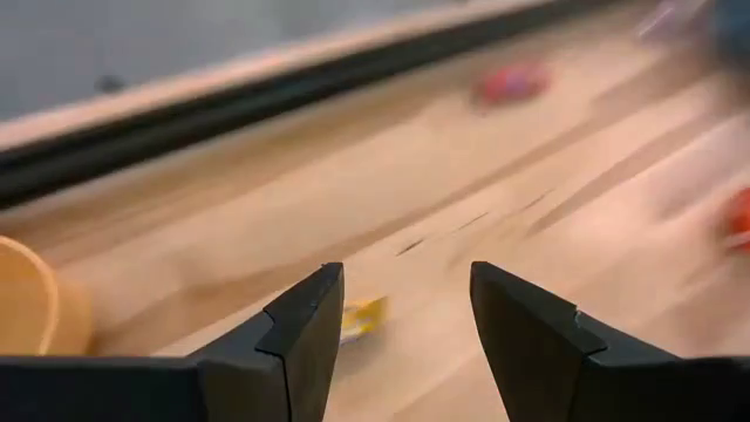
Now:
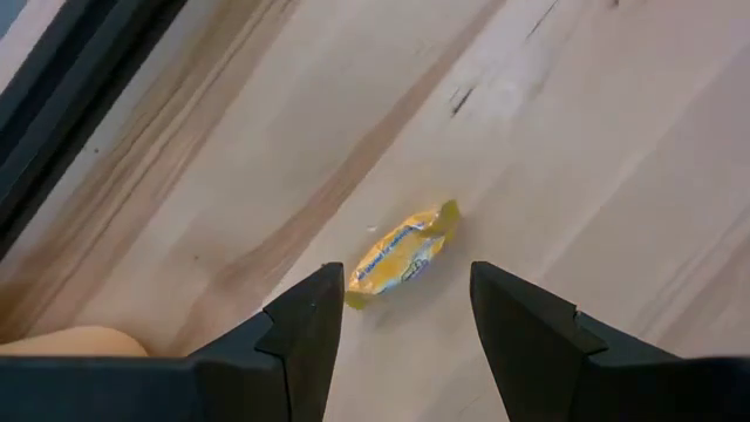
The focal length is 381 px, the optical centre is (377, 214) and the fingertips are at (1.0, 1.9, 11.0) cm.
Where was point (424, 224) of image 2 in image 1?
[360, 307]
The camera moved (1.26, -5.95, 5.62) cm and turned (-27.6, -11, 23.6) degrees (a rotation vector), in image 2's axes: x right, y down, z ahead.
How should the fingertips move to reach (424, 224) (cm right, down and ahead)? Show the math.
Same point in image 1: (360, 307)
Lens distortion: small
With the camera's turn undone = (360, 307) rotated by (27.6, 11, -23.6) degrees = (434, 108)
Parallax in y = 108 - 224 = -116 px
Pixels from centre = 108 - 214 = -106 px
Depth = (focal length · move down - pixels from centre · move ahead) / parallax = (381 · (-5.95) - (-106) · 5.62) / (-116) = (-2266.95 - (-595.72)) / (-116) = -1671.23 / (-116) = 14.4 cm
Right of the camera = (x - centre x) · depth / focal length = (424 - 377) · 14.4 / 381 = 1.8 cm
Down from the camera = (y - centre y) · depth / focal length = (224 - 214) · 14.4 / 381 = 0.4 cm
From the fingertips = (right, down, depth) - fingertips = (1.8, 0.4, 14.4) - (1.0, 1.9, 11.0) = (0.8, -1.5, 3.4) cm
Between the fingers? no
